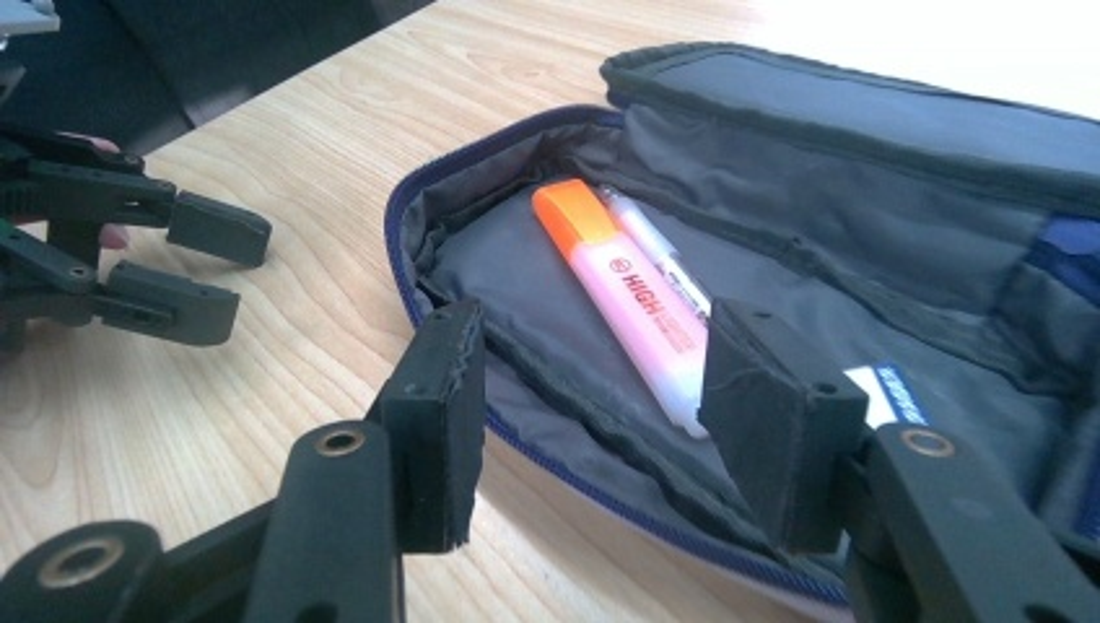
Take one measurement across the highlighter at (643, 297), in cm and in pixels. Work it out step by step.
True span ≈ 2.4 cm
Opposite edges: (607, 322), (666, 283)
Span in the image = √((666 - 607)² + (322 - 283)²) = 71 px
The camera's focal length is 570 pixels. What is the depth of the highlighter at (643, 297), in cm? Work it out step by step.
Distance from the camera = focal length × true span / span in the image = 570 × 2.4 / 71 = 19.3 cm
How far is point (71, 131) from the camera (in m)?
0.88
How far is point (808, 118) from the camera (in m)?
0.20
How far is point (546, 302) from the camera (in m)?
0.20
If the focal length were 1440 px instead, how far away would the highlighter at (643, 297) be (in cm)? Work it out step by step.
Distance from the camera = focal length × true span / span in the image = 1440 × 2.4 / 71 = 48.7 cm
